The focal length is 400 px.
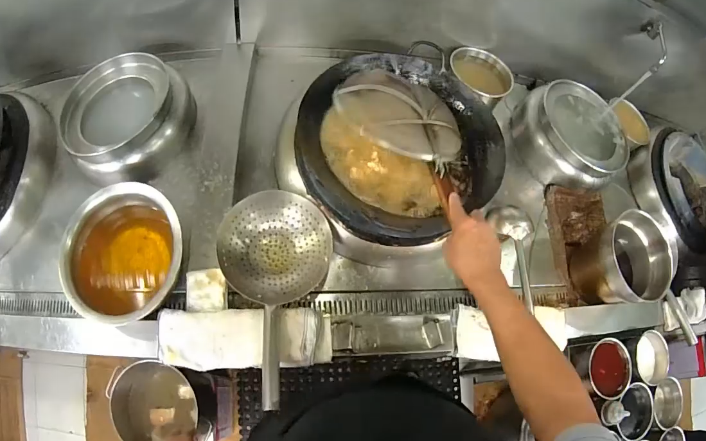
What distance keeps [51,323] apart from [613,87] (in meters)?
1.771

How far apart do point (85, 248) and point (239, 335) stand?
1.405 ft

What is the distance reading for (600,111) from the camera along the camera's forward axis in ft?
3.447

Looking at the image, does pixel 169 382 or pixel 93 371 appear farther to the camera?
pixel 93 371

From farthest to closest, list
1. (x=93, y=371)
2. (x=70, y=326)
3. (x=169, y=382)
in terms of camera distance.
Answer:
(x=93, y=371) > (x=169, y=382) > (x=70, y=326)

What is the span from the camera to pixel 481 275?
563mm

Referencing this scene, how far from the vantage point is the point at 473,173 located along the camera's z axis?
850mm

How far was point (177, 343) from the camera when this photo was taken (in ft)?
2.336

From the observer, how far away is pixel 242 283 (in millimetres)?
777

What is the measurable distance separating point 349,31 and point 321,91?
17.64 inches

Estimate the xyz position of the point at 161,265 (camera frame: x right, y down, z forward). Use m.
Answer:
(-0.444, 0.093, 0.833)

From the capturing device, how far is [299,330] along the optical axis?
29.37 inches

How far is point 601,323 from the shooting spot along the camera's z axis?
3.028 feet

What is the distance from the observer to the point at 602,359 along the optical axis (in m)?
0.801

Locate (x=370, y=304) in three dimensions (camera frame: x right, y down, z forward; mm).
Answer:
(41, 193, 900)

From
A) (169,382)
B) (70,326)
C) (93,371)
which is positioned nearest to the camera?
(70,326)

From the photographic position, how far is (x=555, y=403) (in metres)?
0.421

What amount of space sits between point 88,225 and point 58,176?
0.412m

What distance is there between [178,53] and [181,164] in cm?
44.1

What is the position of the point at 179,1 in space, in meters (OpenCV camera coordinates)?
(-0.604, -0.765, 1.117)

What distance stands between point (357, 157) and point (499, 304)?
0.427m
